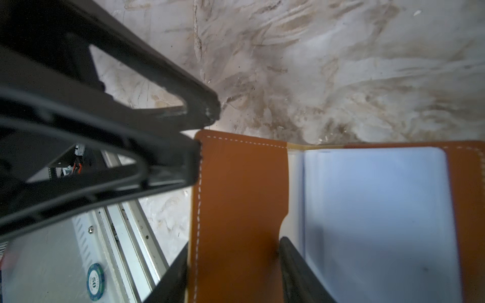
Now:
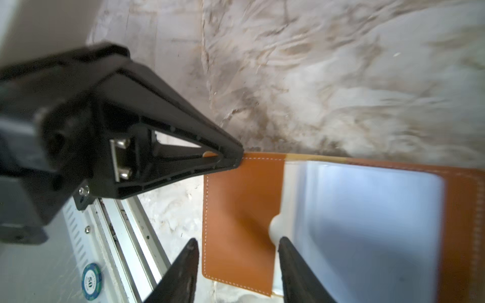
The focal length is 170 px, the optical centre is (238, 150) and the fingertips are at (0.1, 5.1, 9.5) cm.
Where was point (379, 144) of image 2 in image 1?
[397, 124]
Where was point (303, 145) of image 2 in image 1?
[305, 131]
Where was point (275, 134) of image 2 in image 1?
[273, 120]
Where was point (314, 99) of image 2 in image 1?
[317, 77]
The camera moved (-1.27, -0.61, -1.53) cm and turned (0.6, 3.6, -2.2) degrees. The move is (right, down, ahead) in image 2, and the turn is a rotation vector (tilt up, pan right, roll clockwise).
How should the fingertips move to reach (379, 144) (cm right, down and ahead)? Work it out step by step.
In image 1: (397, 124)
Lens distortion: small
Without the rotation = (397, 124) rotated by (-0.6, -3.6, 2.2) degrees = (379, 133)
Disparity in y = 133 - 144 = -11 px
Pixels from centre = 133 - 150 = -17 px
Depth = (focal length * move down - pixels from centre * move ahead) / disparity = (170 * (-0.61) - (-17) * (-1.53)) / (-11) = (-103.7 - 26.01) / (-11) = -129.71 / (-11) = 11.8 cm
Right of the camera = (x - centre x) * depth / focal length = (379 - 238) * 11.8 / 170 = 9.8 cm
Down from the camera = (y - centre y) * depth / focal length = (144 - 150) * 11.8 / 170 = -0.4 cm
From the fingertips = (right, down, depth) - fingertips = (9.8, -0.4, 11.8) - (0.1, 5.1, 9.5) = (9.7, -5.5, 2.3) cm
Between the fingers? no
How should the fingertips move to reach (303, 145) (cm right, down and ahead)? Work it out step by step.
In image 1: (305, 131)
Lens distortion: small
Without the rotation = (305, 131) rotated by (-0.6, -3.6, 2.2) degrees = (294, 136)
Disparity in x = 294 - 303 = -9 px, too small to triangulate
Depth by eye: about 14.2 cm
Right of the camera = (x - centre x) * depth / focal length = (303 - 238) * 14.2 / 170 = 5.4 cm
Down from the camera = (y - centre y) * depth / focal length = (145 - 150) * 14.2 / 170 = -0.4 cm
From the fingertips = (right, down, depth) - fingertips = (5.4, -0.4, 14.2) - (0.1, 5.1, 9.5) = (5.3, -5.5, 4.7) cm
Between the fingers? no
